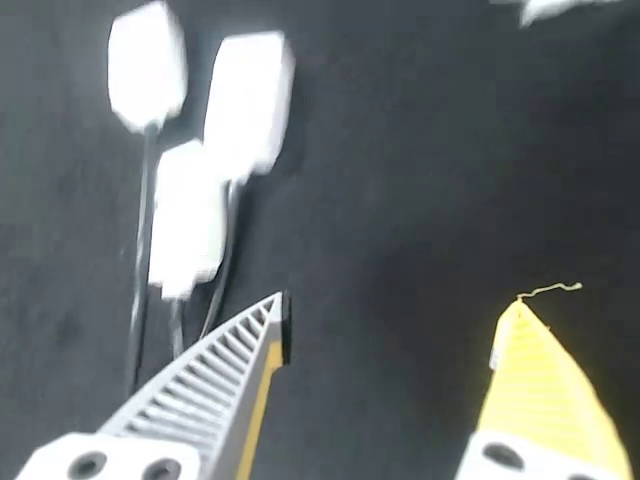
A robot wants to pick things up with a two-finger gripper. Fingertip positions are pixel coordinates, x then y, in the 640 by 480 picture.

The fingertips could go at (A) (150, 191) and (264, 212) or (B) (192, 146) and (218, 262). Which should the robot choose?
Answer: A

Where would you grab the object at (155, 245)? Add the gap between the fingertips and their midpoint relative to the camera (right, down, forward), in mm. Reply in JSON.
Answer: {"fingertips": [[147, 180], [312, 150]], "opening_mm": 80, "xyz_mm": [-37, -30, 204]}

